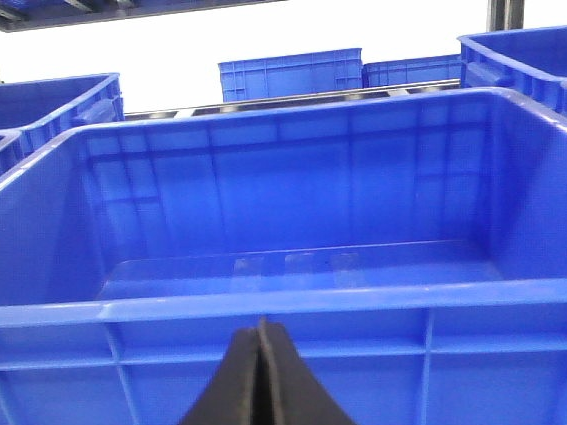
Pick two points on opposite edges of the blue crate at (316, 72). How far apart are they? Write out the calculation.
Actual size ≈ 39.7 cm
Opposite edges: (221, 82), (361, 67)
Size in pixels = √((361 - 221)² + (82 - 67)²) = 141 px
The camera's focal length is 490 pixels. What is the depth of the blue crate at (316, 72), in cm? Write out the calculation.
Distance = focal length · actual size / size in pixels = 490 · 39.7 / 141 = 138.0 cm
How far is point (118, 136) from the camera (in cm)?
49.3
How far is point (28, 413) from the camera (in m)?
0.245
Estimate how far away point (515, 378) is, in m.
0.213
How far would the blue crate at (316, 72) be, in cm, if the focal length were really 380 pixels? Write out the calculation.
Distance = focal length · actual size / size in pixels = 380 · 39.7 / 141 = 107.0 cm
